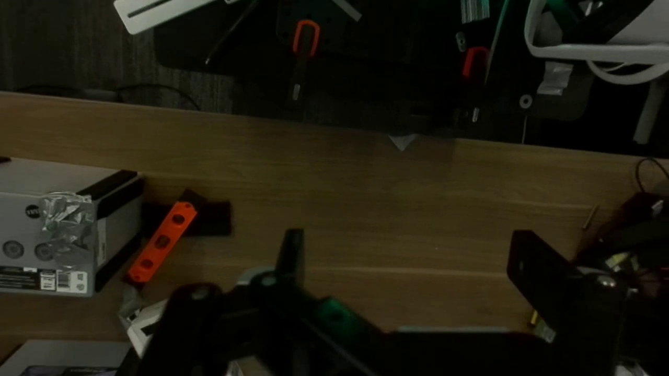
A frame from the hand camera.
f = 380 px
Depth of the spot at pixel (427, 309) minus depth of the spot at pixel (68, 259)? 33.1 cm
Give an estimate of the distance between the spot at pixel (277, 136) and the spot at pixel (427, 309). 49.8 cm
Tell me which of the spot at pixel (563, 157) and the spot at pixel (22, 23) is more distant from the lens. the spot at pixel (22, 23)
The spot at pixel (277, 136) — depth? 72.4 cm
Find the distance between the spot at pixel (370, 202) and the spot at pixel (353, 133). 14.5 cm
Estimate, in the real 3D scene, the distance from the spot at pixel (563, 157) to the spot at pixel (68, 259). 90.2 cm
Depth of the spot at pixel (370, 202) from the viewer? 77.4 cm
